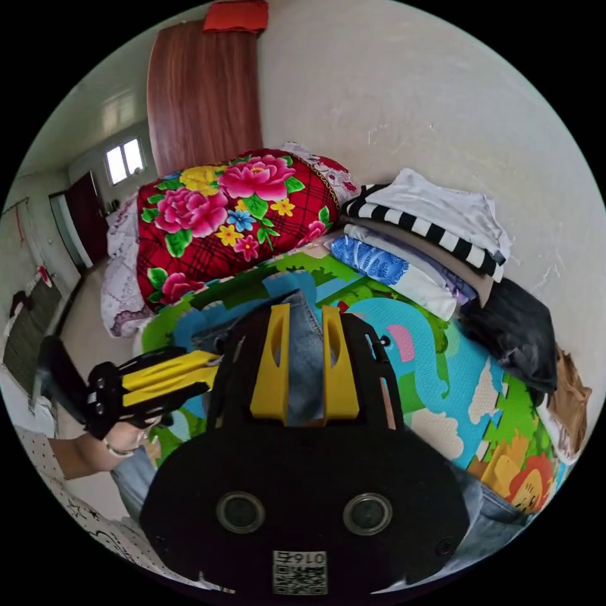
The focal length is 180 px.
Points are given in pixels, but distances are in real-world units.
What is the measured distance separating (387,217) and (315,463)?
510 mm

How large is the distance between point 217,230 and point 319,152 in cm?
82.9

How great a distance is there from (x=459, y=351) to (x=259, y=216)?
0.72m

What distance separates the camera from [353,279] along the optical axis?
20.70 inches

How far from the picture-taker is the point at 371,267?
512 mm

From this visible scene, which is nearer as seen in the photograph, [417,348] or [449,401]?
[449,401]

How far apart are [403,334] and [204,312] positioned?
1.674 feet

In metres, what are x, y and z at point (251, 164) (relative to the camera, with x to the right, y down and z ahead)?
(-0.230, -0.618, 0.640)

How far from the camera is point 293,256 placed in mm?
624

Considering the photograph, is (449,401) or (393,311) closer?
(449,401)

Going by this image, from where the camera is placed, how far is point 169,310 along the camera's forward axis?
44.4 centimetres

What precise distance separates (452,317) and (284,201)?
26.55 inches

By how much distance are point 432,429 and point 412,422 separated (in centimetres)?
4.7

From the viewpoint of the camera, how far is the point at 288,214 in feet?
1.99

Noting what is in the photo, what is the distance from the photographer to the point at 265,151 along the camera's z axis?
0.69 m

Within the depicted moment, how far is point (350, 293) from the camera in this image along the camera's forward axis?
1.579 ft

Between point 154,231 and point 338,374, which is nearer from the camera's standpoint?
point 338,374

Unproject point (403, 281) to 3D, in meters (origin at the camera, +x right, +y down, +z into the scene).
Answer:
(0.284, -0.062, 0.458)

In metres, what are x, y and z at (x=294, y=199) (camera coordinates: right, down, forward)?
(-0.033, -0.391, 0.614)

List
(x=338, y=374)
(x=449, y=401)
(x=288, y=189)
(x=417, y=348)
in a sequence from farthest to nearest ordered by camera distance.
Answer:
1. (x=288, y=189)
2. (x=417, y=348)
3. (x=449, y=401)
4. (x=338, y=374)

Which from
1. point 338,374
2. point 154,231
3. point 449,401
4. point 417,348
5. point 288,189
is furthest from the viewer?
point 288,189

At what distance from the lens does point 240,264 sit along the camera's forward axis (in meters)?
0.55

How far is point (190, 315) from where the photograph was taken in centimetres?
43.1
